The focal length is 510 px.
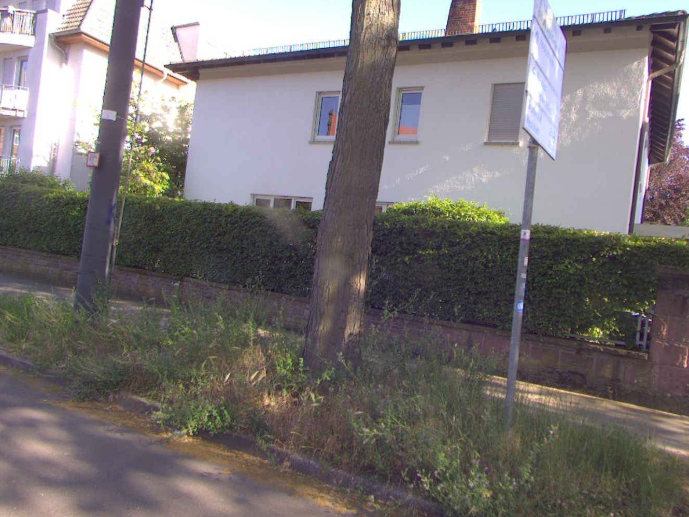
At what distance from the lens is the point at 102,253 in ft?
23.6

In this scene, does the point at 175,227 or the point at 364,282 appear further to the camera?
the point at 175,227

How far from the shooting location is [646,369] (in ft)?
20.4

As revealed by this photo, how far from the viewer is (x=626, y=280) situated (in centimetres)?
635

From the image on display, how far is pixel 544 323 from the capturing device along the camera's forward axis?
22.7 feet

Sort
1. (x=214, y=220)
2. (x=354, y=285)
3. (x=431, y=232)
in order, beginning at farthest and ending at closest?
(x=214, y=220) → (x=431, y=232) → (x=354, y=285)

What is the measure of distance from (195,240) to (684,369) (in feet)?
28.6

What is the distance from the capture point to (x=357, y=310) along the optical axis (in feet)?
15.8

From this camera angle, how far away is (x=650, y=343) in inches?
250

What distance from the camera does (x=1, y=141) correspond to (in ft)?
77.6

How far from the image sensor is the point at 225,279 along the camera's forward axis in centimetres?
1017

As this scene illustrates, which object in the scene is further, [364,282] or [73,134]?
[73,134]

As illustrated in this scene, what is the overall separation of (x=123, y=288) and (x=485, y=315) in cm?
809

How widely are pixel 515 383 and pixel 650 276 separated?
223 cm

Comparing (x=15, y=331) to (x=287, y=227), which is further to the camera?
(x=287, y=227)

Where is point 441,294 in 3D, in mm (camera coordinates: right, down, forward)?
(1510, 528, 7753)

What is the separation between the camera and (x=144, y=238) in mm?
11269

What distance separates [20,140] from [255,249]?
690 inches

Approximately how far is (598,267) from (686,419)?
2.10 m

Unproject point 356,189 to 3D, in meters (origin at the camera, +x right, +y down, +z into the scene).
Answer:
(0.12, -0.62, 4.80)

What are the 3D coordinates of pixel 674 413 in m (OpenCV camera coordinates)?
(4.13, 1.87, 5.98)

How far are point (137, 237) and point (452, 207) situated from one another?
686 centimetres

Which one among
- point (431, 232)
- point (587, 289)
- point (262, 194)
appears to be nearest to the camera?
point (587, 289)
